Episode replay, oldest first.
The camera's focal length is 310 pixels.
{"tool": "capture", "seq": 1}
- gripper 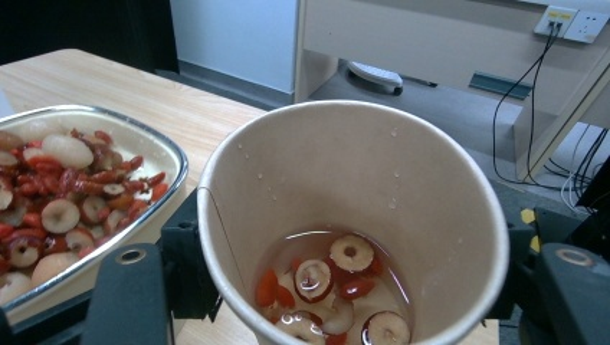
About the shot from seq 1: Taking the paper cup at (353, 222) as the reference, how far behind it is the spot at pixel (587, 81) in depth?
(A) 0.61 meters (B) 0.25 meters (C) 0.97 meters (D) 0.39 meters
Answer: (C) 0.97 meters
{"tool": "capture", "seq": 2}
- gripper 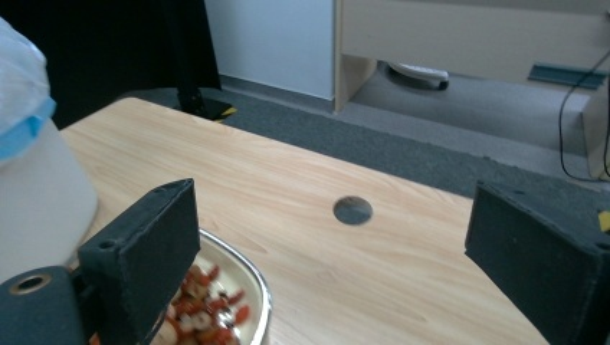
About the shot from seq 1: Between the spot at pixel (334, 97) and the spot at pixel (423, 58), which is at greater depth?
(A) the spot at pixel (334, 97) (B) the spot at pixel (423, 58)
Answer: (A) the spot at pixel (334, 97)
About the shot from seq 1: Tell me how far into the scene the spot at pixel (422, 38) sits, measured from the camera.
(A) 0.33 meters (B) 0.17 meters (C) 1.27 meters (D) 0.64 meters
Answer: (C) 1.27 meters
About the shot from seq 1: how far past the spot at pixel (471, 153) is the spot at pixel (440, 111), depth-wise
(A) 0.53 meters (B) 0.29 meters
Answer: (B) 0.29 meters
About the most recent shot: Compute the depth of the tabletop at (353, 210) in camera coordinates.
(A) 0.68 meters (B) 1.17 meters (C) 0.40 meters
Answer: (C) 0.40 meters
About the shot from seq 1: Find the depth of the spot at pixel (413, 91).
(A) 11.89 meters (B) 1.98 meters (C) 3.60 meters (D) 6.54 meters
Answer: (B) 1.98 meters
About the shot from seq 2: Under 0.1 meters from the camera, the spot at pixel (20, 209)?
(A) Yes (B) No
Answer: (B) No
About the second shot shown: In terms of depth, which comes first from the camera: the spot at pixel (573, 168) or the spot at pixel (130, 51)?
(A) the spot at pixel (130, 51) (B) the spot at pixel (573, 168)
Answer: (B) the spot at pixel (573, 168)
